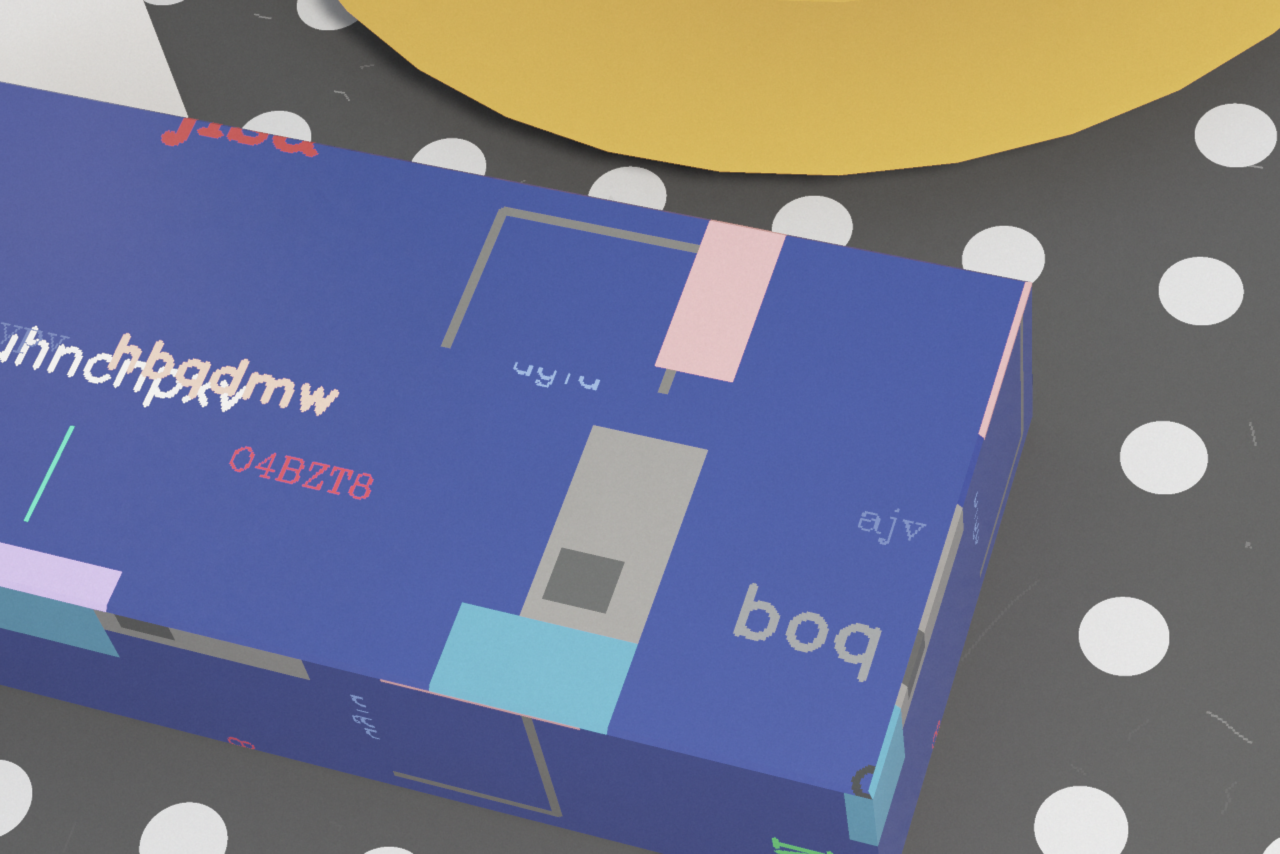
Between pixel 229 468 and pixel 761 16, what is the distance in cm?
13.8

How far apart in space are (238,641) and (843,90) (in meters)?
0.147

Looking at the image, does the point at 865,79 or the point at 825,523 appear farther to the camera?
the point at 865,79

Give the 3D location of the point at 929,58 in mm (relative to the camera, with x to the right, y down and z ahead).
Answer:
(49, -63, 497)

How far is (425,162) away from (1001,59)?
0.332ft

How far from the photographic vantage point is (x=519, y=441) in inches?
16.97

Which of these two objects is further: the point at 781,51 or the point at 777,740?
the point at 781,51

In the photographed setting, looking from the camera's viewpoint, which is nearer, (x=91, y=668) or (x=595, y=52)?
(x=91, y=668)

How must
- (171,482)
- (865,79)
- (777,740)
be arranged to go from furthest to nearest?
1. (865,79)
2. (171,482)
3. (777,740)

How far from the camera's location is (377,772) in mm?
443

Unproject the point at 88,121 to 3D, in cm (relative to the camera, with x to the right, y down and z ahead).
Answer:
(-8.9, -4.9, 47.4)

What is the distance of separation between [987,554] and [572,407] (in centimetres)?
7.0

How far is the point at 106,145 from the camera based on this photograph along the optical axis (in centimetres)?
47.1

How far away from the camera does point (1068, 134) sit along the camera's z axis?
1.568 feet

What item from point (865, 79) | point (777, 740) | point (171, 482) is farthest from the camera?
point (865, 79)

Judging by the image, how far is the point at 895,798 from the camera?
1.356 feet

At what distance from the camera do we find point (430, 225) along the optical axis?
0.455m

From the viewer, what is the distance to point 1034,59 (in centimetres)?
49.2

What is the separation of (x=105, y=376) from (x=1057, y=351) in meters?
0.152

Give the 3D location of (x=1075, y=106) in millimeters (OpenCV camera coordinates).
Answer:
(72, -53, 482)

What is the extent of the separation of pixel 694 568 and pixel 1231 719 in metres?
0.086

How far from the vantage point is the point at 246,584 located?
42.3cm

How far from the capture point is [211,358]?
44.6 centimetres
